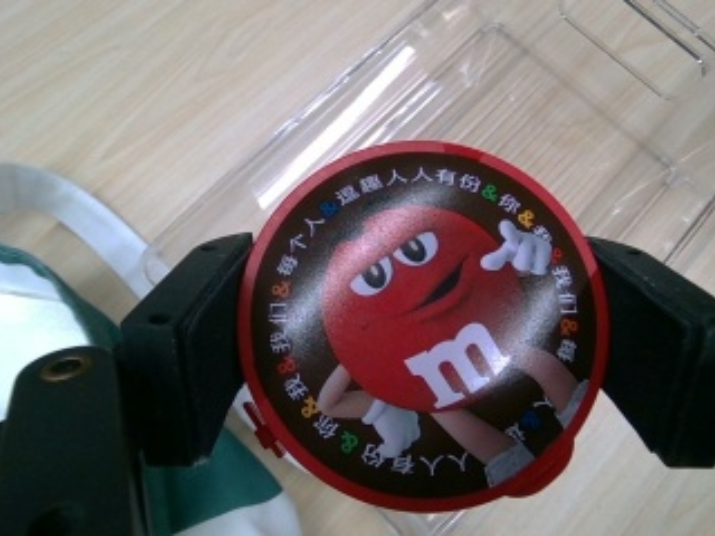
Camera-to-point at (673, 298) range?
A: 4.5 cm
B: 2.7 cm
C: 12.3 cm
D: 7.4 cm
D

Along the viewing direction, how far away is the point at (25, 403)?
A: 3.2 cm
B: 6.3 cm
B

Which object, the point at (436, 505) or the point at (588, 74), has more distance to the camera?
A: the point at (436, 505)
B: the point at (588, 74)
B

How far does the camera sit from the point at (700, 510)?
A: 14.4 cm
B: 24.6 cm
B

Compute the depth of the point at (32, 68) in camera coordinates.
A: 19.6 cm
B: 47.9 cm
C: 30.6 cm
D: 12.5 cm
C

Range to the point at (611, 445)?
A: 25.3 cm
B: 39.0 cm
A

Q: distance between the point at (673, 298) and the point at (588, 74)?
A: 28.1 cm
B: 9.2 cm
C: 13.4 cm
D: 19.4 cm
A

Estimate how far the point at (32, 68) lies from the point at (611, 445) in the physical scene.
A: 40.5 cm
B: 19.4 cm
A

